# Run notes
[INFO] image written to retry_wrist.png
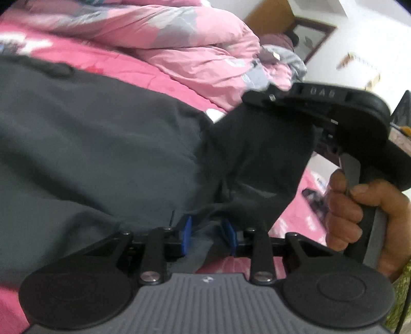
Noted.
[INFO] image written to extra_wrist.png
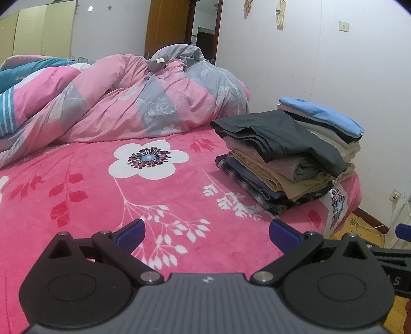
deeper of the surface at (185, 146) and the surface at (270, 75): The surface at (270, 75).
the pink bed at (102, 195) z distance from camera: 383 mm.
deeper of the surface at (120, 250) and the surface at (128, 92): The surface at (128, 92).
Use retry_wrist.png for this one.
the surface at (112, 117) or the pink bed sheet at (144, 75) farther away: The pink bed sheet at (144, 75).
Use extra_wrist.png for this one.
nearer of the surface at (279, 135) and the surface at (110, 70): The surface at (279, 135).
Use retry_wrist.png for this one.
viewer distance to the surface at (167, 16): 369 mm.
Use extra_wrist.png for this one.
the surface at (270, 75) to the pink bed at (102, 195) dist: 1673 mm.
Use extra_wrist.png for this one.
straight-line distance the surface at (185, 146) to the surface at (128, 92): 369 mm.
